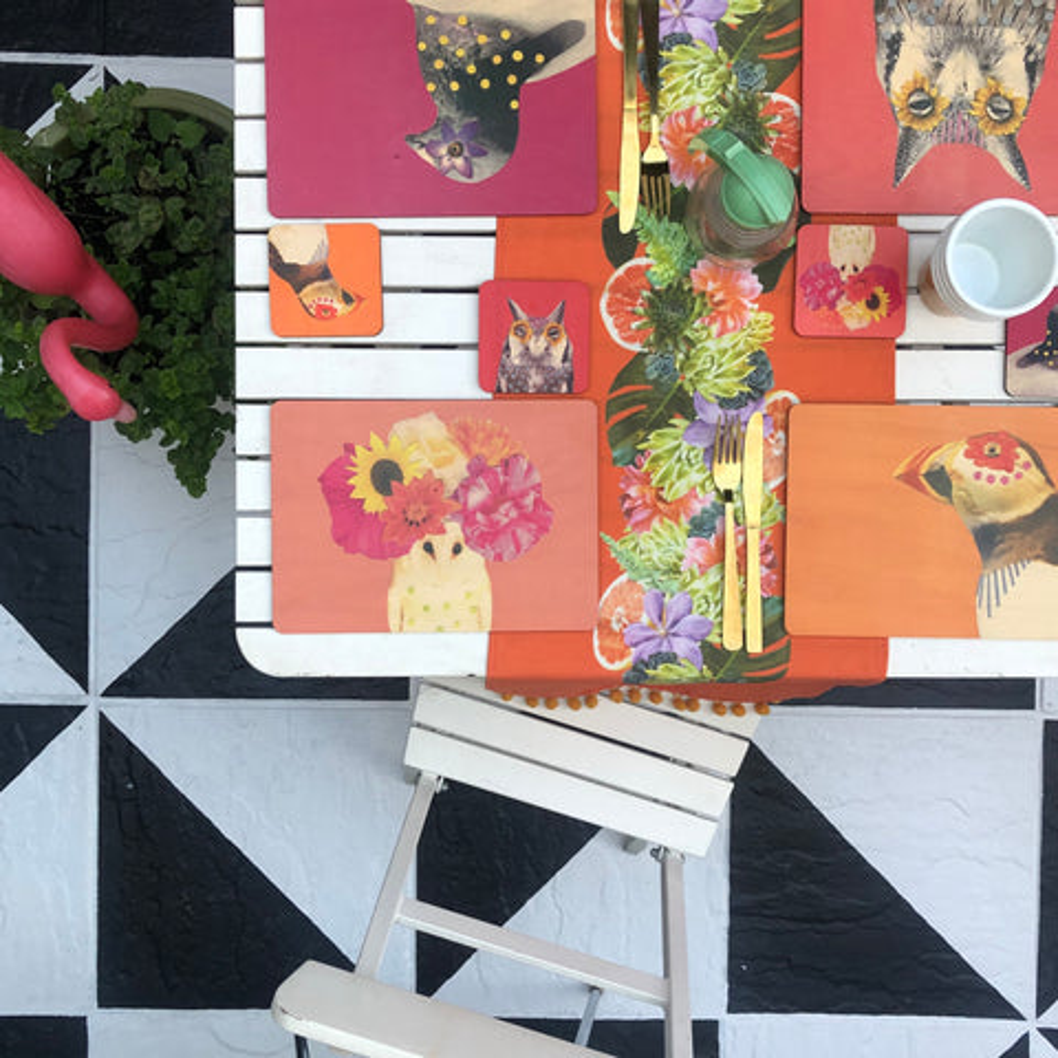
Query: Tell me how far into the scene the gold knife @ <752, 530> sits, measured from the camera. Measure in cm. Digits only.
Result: 137
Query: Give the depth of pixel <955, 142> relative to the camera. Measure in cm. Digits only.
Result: 137
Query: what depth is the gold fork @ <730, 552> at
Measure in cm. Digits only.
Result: 137
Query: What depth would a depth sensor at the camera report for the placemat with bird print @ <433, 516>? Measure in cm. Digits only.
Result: 137
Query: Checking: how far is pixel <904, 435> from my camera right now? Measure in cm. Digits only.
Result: 137
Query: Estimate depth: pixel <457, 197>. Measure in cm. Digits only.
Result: 136
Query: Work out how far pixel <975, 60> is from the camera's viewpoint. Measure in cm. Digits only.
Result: 137
